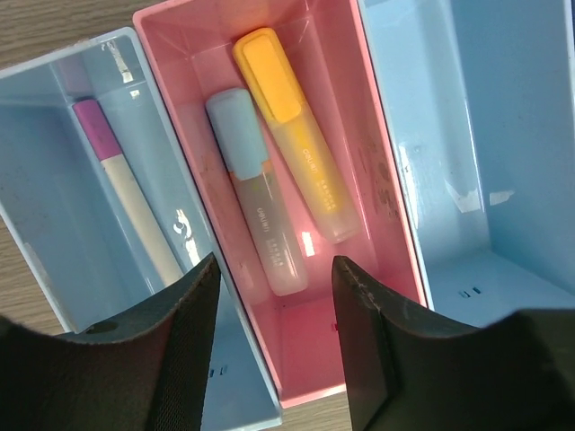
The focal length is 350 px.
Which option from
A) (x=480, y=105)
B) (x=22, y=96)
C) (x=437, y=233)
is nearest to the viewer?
(x=22, y=96)

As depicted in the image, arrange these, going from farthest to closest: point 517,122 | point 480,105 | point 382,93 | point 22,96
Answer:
1. point 480,105
2. point 517,122
3. point 22,96
4. point 382,93

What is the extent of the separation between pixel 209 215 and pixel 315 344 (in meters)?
0.09

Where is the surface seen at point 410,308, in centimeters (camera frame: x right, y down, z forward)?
(3.1, 2.3, 8.9)

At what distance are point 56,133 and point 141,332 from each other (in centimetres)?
15.3

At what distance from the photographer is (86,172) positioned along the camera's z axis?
0.19 meters

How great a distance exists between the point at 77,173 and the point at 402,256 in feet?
0.56

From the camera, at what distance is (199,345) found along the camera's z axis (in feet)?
0.34

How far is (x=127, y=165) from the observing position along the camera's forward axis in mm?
192

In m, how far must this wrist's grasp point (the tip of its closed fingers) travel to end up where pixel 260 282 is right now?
0.04

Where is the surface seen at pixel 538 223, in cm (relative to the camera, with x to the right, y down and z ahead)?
(12.6, 0.3, 17.5)

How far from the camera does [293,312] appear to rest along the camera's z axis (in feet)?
0.70

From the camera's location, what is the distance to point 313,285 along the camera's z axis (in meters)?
0.22

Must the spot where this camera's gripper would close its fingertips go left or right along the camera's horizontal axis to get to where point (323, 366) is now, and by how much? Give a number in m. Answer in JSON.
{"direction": "right", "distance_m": 0.020}

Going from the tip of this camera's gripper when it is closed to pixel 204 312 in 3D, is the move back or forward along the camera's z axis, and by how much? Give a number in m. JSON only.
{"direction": "back", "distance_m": 0.038}

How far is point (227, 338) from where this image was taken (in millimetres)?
217

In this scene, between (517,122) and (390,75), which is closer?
(517,122)

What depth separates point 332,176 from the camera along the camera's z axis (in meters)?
0.19

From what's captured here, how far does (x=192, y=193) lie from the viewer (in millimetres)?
127

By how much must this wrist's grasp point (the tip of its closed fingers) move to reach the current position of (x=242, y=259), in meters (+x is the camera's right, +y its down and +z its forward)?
(-0.017, 0.000, 0.006)

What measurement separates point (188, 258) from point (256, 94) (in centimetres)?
10.2

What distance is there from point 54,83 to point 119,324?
0.12m

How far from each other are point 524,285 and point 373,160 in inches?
4.27

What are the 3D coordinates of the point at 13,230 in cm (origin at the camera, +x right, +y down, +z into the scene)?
(-10.4, 0.5, 13.3)

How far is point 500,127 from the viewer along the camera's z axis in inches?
7.11

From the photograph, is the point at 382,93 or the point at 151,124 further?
the point at 151,124

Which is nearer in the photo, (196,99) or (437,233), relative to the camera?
(196,99)
